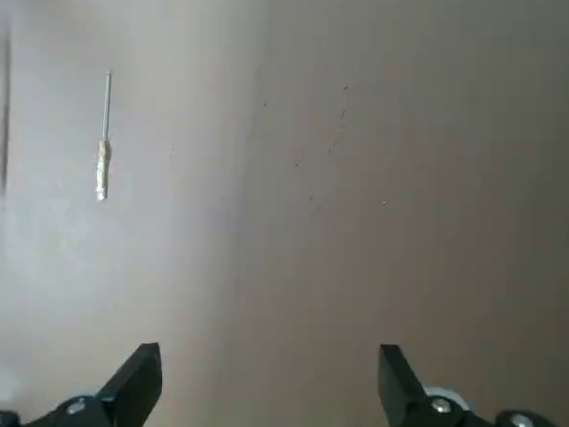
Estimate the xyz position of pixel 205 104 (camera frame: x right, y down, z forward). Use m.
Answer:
(-0.120, -0.165, 0.564)

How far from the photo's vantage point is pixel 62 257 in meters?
0.604

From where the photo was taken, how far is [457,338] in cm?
59.3

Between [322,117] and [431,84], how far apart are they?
16.9 centimetres

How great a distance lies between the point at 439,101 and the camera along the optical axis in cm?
54.8

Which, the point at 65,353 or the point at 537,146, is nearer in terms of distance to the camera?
the point at 537,146

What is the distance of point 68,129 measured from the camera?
0.577m

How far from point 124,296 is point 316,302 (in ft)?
1.036

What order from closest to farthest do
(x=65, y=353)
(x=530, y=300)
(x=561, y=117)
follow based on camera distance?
(x=561, y=117) → (x=530, y=300) → (x=65, y=353)

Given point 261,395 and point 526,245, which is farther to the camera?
point 261,395

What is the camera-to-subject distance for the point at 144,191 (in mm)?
584

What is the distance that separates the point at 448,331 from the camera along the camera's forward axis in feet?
1.941

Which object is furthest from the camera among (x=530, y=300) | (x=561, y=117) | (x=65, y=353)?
(x=65, y=353)

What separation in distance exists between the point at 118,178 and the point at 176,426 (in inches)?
17.03

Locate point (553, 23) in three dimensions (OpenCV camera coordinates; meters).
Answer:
(0.390, -0.276, 0.528)

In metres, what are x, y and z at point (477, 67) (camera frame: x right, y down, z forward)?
(0.285, -0.217, 0.539)

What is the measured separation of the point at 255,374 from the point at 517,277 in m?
0.453

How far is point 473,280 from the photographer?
22.82 inches

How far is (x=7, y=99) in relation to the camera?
1.886ft

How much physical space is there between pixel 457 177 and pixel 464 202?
0.041m

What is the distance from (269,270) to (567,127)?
50.5 centimetres

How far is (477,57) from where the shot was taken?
538 mm

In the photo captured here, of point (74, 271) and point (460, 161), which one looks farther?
point (74, 271)
